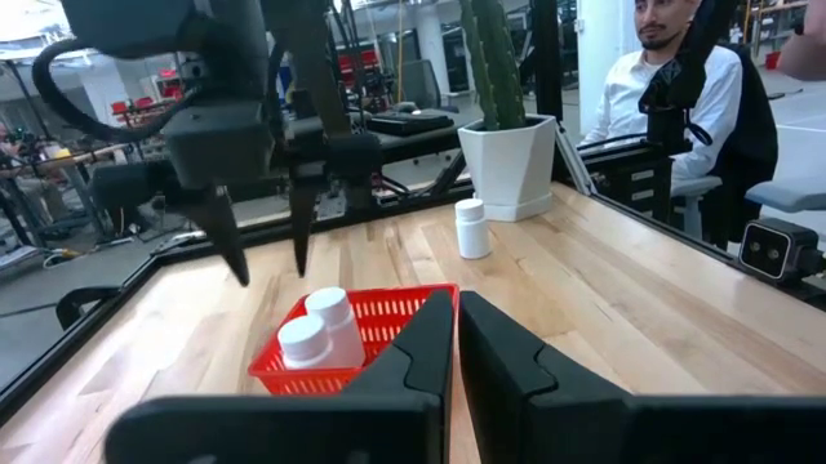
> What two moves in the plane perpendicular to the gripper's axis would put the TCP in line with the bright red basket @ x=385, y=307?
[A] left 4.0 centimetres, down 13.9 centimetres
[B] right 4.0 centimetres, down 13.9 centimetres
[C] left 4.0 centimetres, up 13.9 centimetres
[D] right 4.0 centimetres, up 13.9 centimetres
A
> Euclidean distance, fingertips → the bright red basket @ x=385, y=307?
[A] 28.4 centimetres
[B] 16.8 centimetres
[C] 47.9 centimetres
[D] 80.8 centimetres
A
